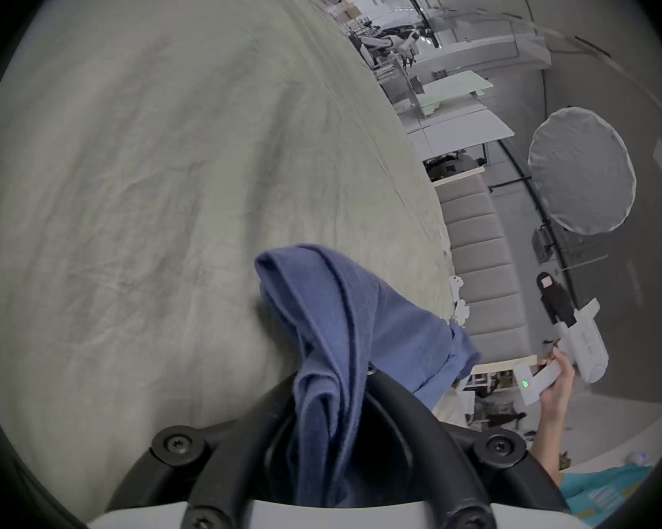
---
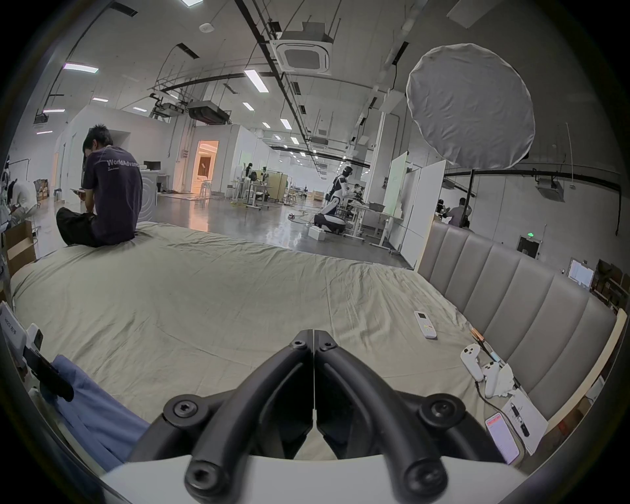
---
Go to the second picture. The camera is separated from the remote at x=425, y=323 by 541 mm.
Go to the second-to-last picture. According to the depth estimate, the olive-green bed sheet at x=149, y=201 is 55 mm from the camera.
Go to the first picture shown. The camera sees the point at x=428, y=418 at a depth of 55 mm.
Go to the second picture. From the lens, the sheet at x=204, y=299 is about 462 mm away.
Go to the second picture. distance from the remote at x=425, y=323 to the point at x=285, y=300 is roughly 485 mm
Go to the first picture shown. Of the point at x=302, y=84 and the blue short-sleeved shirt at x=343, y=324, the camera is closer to the blue short-sleeved shirt at x=343, y=324.
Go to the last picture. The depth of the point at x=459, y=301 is 655 mm.
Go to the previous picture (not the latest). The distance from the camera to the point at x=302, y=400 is 70 mm.
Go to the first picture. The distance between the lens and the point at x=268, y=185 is 105 mm.
